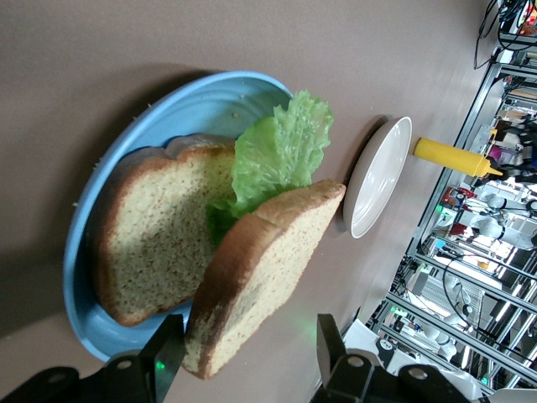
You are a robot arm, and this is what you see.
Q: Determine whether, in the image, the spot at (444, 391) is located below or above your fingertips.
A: Below.
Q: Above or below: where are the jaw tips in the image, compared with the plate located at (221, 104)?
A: Below.
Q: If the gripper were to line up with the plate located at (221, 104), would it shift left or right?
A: Left.
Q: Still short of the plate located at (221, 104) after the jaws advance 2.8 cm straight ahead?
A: Yes.
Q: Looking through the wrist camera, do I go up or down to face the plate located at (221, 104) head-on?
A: Up.
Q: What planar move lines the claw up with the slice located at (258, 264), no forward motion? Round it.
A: Right by 0 cm and up by 3 cm.
